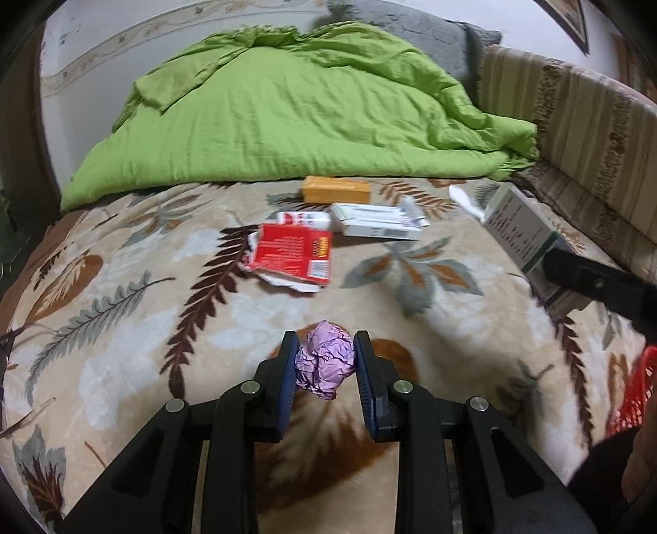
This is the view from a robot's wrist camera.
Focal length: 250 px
Compare the depth of the surface at (179, 324) and the surface at (398, 194); which is closer to the camera?
Answer:
surface at (179, 324)
Which sits in front relative to the camera, the surface at (396, 275) or the surface at (146, 136)?
Answer:
surface at (396, 275)
How far does the surface at (457, 194) lie from the point of view of this shot (mm)? Just the number.
Answer:
435
If I'm looking through this camera, how far away is the surface at (155, 186) (mm)? Just the number.
Answer:
391
From the camera, how far is the surface at (473, 249) (mm)? Just the number.
Answer:
292
